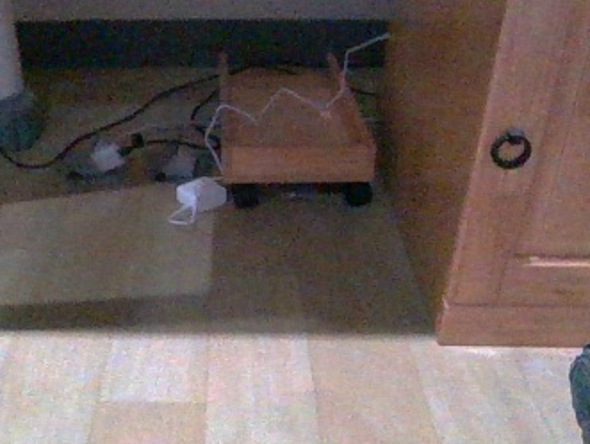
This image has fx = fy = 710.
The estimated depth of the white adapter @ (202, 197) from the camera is 117.8 centimetres.
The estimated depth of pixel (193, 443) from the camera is 76.8 centimetres.
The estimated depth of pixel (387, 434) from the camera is 79.9 centimetres.
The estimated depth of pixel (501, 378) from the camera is 88.4 centimetres.
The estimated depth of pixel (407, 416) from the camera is 82.4 centimetres.
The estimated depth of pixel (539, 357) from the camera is 91.7 centimetres.
